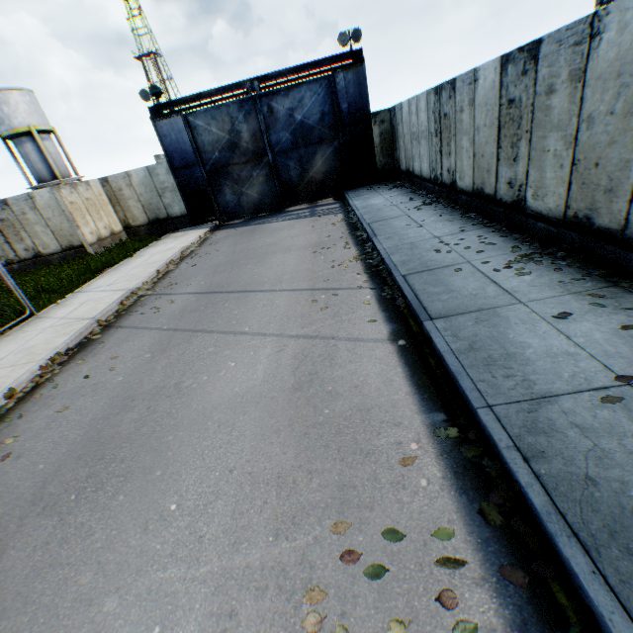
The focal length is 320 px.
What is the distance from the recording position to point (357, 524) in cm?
276

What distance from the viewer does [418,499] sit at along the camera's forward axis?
2824 mm

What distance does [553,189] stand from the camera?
19.0 feet

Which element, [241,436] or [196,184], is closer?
[241,436]

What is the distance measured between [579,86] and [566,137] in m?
0.71

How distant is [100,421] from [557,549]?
560 cm

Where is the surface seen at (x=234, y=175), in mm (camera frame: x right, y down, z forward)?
(-4568, -7890, 17719)

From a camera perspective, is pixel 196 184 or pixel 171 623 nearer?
pixel 171 623

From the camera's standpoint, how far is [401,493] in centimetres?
291

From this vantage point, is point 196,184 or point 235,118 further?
point 196,184

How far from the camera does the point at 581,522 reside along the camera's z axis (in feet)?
7.41

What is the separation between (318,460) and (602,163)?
5810mm

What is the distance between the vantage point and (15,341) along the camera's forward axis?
8.14 m

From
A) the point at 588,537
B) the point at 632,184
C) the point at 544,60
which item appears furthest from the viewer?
the point at 544,60

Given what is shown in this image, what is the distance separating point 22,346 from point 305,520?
28.4ft

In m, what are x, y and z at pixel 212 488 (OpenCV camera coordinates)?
(-1.12, 1.84, 3.39)

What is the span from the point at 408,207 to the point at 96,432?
435 inches

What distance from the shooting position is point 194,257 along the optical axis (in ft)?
42.0

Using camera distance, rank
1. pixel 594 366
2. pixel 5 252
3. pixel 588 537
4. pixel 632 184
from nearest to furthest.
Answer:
pixel 588 537
pixel 594 366
pixel 632 184
pixel 5 252

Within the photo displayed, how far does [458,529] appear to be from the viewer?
2.56 metres

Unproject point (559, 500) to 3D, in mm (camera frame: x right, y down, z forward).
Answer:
(1845, 1401, 2404)

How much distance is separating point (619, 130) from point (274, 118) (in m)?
15.7

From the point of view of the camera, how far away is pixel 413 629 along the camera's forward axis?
212 cm
